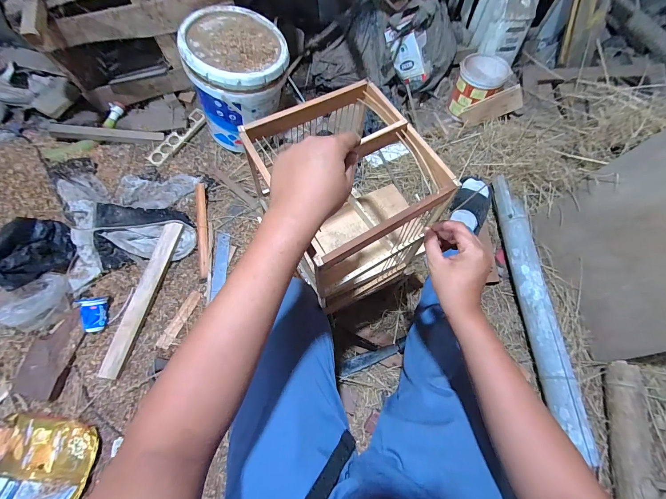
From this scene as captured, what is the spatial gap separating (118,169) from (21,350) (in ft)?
1.996

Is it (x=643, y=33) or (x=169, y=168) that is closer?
(x=169, y=168)

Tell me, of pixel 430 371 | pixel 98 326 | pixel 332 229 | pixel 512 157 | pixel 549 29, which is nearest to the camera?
pixel 430 371

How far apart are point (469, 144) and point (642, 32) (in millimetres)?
1047

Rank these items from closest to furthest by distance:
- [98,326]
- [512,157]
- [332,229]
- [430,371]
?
[430,371] → [332,229] → [98,326] → [512,157]

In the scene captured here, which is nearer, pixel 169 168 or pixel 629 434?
pixel 629 434

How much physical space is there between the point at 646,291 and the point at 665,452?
1.411ft

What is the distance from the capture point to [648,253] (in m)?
0.787

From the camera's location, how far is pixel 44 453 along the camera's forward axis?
69.5 cm

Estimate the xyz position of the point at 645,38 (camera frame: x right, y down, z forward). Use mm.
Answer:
(1365, -921, 1277)

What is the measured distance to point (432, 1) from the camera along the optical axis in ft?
3.643

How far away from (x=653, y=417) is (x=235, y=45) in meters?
1.598

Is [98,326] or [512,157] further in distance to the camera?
[512,157]

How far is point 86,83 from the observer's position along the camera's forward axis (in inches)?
43.24

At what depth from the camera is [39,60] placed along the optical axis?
114.7 centimetres

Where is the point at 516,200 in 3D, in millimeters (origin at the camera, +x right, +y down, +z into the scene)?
(597, -159, 954)

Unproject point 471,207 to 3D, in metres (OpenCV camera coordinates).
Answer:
(0.443, -0.135, 0.939)

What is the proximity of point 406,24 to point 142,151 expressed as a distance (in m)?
1.092

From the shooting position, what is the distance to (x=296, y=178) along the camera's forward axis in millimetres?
303

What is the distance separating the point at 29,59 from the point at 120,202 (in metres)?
0.763

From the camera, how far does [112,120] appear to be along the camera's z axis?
1109 millimetres

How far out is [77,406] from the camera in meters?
0.739

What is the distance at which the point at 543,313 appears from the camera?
824 millimetres
